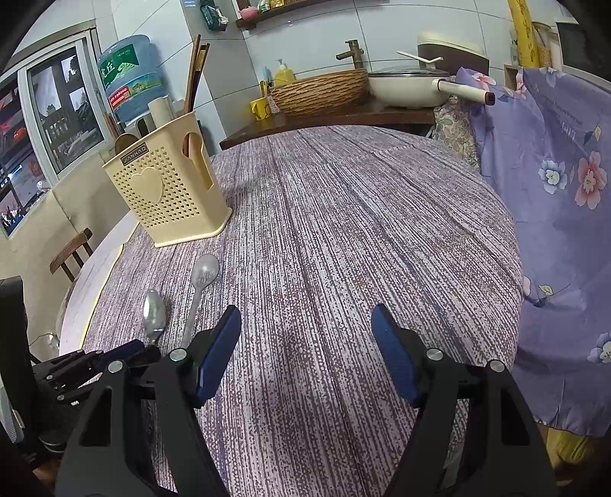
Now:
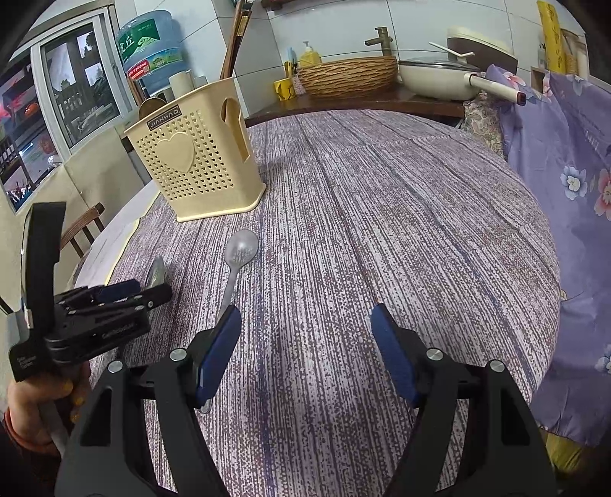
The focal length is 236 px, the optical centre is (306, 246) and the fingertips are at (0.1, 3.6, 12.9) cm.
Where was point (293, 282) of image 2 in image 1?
[247, 300]
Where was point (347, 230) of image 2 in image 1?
[298, 249]
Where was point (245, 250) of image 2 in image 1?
[209, 272]
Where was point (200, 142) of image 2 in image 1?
[166, 175]
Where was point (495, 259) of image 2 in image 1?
[444, 267]
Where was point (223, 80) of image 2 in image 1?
[184, 116]
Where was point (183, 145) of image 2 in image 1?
[153, 178]
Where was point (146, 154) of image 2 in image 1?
[122, 187]
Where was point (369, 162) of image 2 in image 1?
[328, 180]
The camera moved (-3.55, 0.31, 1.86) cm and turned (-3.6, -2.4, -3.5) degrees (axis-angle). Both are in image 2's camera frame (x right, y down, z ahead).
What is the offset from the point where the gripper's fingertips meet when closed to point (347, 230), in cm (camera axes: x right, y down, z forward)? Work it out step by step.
Same point in image 1: (298, 249)
Lens distortion: small
Without the rotation = (298, 249) rotated by (3.6, 2.4, 3.5) degrees = (308, 234)
Disparity in x = 308 - 347 = -39 px
Pixels from centre = 308 - 306 = 2 px
Depth = (focal length * move right - pixels from centre * move ahead) / disparity = (236 * (-3.55) - 2 * 1.86) / (-39) = (-837.8 - 3.72) / (-39) = -841.52 / (-39) = 21.6 cm
Right of the camera = (x - centre x) * depth / focal length = (347 - 306) * 21.6 / 236 = 3.8 cm
Down from the camera = (y - centre y) * depth / focal length = (230 - 246) * 21.6 / 236 = -1.5 cm
Offset = (right, down, depth) - fingertips = (3.8, -1.5, 21.6) - (0.1, 3.6, 12.9) = (3.7, -5.1, 8.7) cm
Between the fingers? no
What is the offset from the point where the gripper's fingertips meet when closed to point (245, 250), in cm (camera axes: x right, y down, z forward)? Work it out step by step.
Same point in image 1: (209, 272)
Lens distortion: too large to triangulate
Depth ~ 20.7 cm
Right of the camera ~ -5.5 cm
Down from the camera ~ 0.3 cm
Offset = (right, down, depth) - fingertips = (-5.5, 0.3, 20.7) - (0.1, 3.6, 12.9) = (-5.6, -3.3, 7.8) cm
Between the fingers? no
